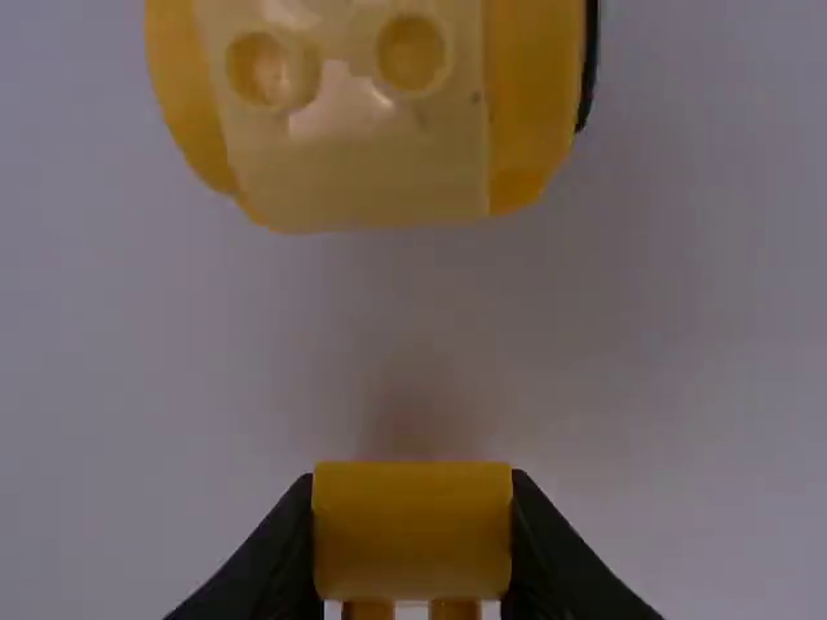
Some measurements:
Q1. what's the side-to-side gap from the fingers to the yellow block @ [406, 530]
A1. Left by 2 millimeters

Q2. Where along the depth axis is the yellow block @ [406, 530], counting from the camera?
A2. 79 millimeters

